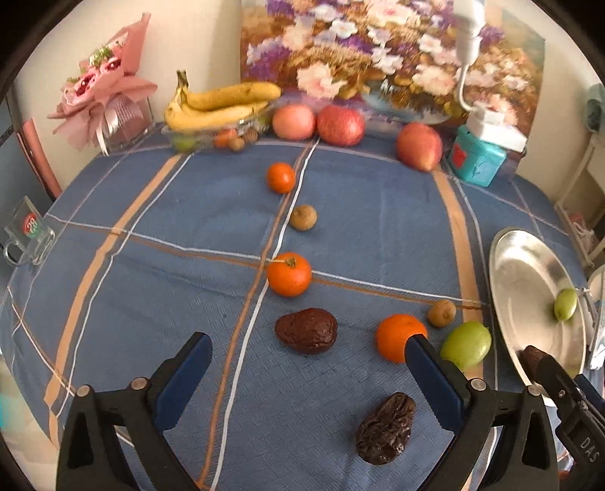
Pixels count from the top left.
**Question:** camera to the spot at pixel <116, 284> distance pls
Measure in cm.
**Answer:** 19.4 centimetres

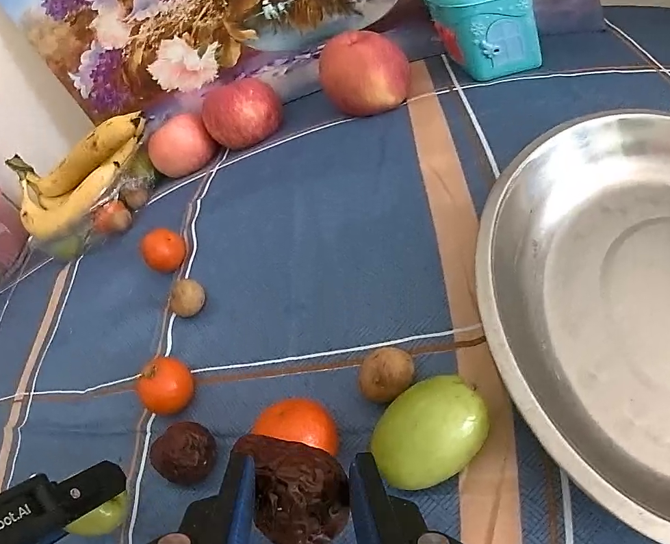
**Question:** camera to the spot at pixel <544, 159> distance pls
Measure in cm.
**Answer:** 20.4 centimetres

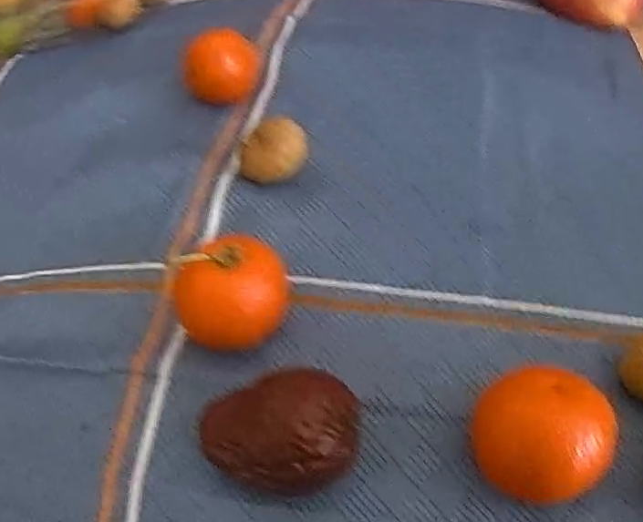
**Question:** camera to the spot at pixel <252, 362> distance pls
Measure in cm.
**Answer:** 17.5 centimetres

